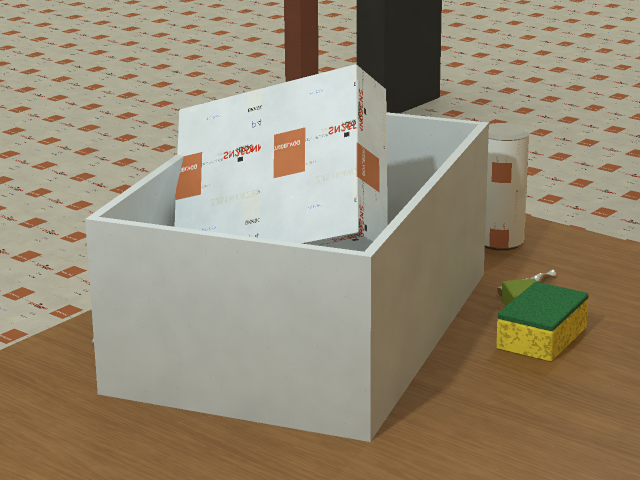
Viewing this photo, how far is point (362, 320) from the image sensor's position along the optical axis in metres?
1.239

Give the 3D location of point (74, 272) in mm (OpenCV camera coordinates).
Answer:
(-584, 77, 3585)

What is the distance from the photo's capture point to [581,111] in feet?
15.584

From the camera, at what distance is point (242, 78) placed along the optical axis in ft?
16.856

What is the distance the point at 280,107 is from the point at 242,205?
10.0cm

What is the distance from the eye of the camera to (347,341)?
4.104 feet

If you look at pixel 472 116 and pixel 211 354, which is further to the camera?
pixel 472 116

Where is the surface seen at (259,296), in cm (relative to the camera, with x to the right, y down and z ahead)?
(-5.1, 4.7, 126.5)

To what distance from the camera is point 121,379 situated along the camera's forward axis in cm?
134.7

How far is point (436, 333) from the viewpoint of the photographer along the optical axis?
1.447 m

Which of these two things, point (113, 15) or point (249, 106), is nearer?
point (249, 106)

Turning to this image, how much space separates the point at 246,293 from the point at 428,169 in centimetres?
37.5

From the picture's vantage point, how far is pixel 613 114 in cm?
471.7

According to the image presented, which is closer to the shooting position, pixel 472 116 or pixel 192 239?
pixel 192 239

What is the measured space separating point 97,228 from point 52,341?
0.211 m

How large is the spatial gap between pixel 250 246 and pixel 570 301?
1.190ft

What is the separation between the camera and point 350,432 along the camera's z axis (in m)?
1.282
